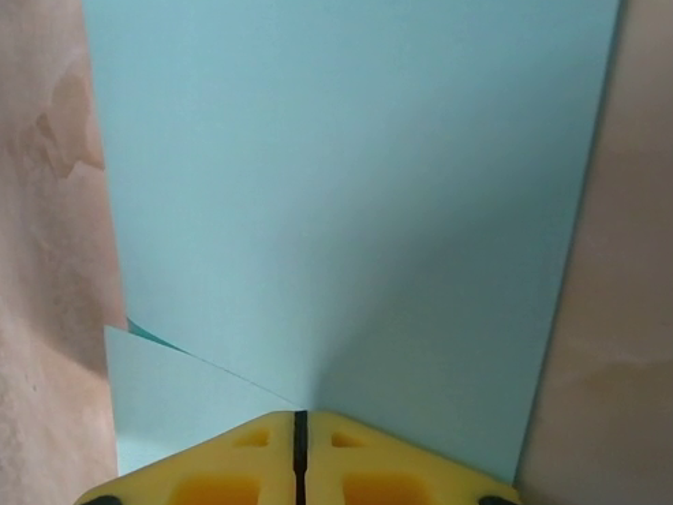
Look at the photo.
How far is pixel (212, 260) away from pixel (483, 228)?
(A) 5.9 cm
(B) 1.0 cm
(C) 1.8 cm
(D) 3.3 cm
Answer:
(A) 5.9 cm
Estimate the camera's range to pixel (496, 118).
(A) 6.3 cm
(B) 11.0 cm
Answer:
(A) 6.3 cm
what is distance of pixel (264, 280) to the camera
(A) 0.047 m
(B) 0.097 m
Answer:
(B) 0.097 m
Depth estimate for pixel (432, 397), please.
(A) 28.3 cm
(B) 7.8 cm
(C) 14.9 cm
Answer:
(B) 7.8 cm
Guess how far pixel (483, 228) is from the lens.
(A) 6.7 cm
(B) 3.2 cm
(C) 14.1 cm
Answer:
(A) 6.7 cm
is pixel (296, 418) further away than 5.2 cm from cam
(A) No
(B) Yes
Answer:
(B) Yes
